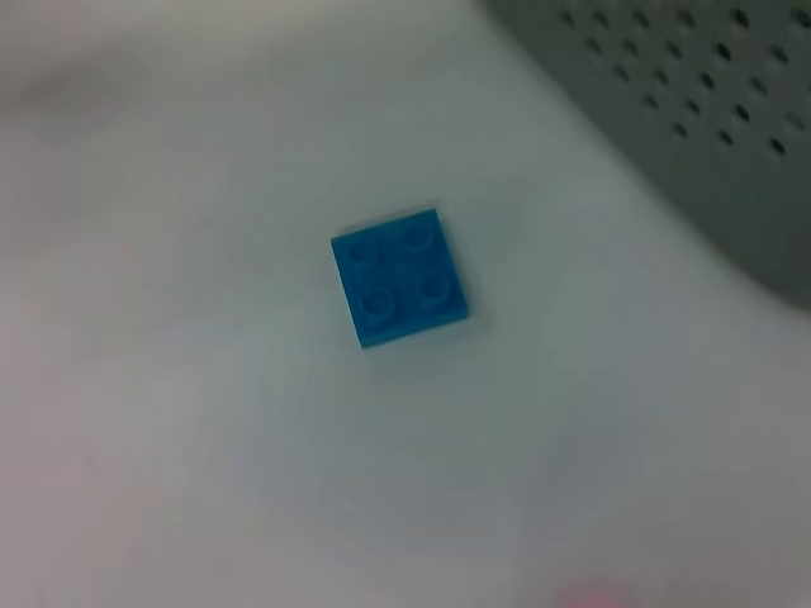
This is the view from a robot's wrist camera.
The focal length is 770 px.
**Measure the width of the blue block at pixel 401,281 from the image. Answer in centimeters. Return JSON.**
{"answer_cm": 3.1}

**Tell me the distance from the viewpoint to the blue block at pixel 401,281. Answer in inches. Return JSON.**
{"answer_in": 8.4}

